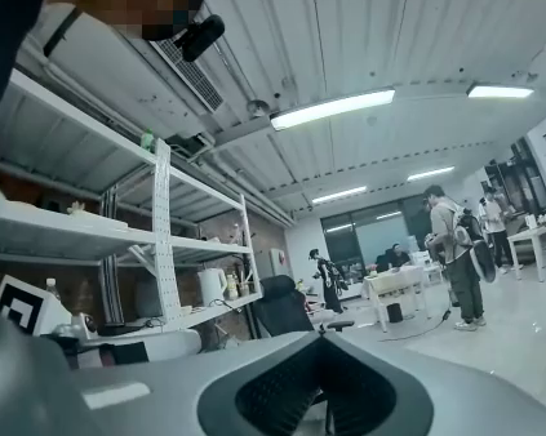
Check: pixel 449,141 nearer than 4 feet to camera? nope
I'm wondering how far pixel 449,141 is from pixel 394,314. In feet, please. 10.9
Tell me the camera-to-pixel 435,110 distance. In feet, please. 6.3
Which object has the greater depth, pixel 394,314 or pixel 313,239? pixel 313,239
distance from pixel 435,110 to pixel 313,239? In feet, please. 11.5
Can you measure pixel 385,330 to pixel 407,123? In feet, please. 9.7
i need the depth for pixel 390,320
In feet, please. 7.3
